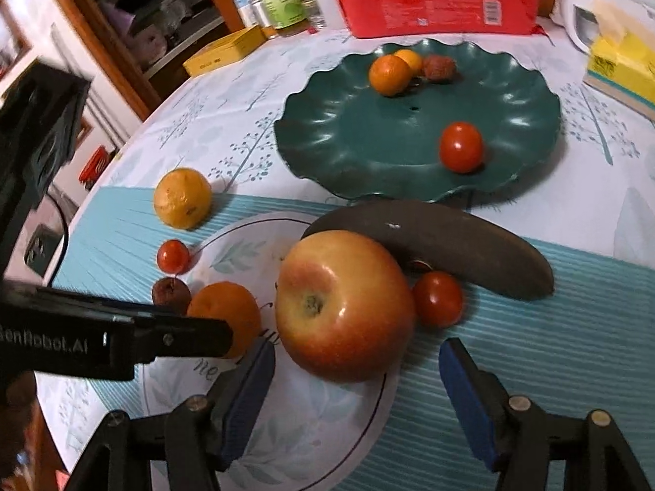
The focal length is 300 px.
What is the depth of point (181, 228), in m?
0.231
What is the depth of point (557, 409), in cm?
11.2
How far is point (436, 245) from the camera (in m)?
0.144
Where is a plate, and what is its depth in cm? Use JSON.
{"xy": [346, 137], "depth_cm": 23.8}
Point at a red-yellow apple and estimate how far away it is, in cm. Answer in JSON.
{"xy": [346, 316], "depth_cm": 10.8}
